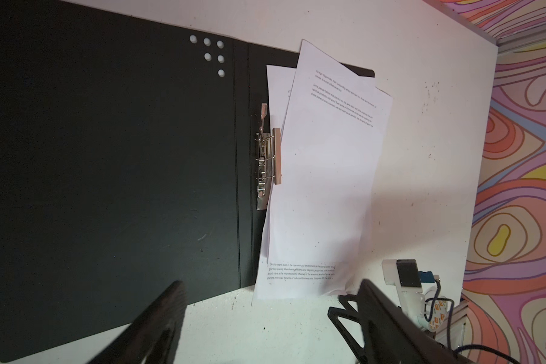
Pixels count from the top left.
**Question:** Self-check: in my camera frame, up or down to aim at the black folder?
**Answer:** up

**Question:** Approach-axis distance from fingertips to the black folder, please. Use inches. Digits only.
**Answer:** 5.7

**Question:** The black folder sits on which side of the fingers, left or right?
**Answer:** left

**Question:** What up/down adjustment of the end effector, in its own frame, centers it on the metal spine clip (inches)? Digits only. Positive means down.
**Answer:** -0.4

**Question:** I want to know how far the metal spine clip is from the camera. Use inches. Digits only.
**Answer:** 10.6

